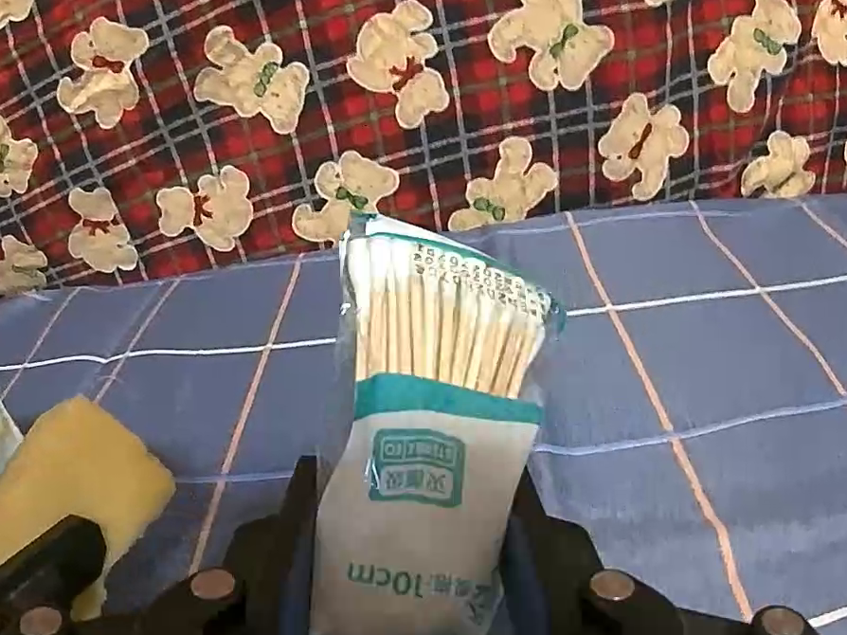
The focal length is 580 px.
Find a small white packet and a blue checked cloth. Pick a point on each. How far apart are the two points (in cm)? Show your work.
Small white packet: at (444, 331), depth ≈ 12.7 cm
Blue checked cloth: at (791, 404), depth ≈ 20.2 cm
Offset across the image ≈ 15.4 cm
Depth offset = 20.2 − 12.7 = 7.5 cm
Total distance = √(offset across the image² + depth offset²) = √(15.4² + 7.5²) = 17.1 cm
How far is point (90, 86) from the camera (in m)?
0.31
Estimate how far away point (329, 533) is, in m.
0.10
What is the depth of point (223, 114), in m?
0.34
